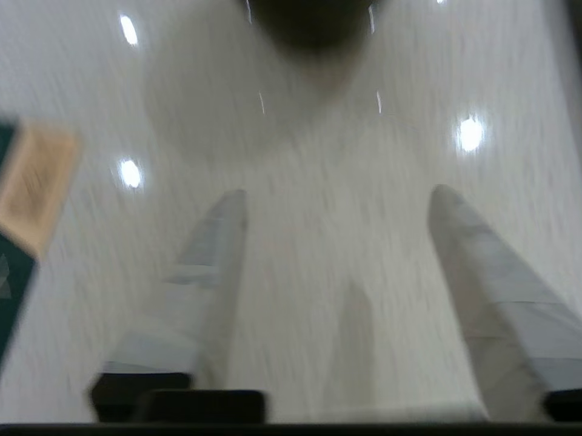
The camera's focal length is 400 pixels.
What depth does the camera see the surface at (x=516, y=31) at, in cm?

Approx. 19.8 cm.

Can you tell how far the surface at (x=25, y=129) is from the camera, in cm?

Approx. 21.1 cm.

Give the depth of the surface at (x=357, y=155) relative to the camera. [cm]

Approx. 19.2 cm.

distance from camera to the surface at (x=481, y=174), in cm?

Approx. 18.4 cm.

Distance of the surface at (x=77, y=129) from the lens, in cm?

Approx. 20.9 cm.

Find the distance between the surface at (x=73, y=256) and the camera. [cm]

Approx. 19.2 cm.

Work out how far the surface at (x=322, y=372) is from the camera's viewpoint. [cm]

Approx. 17.1 cm.

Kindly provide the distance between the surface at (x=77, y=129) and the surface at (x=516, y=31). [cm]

Approx. 23.2 cm.

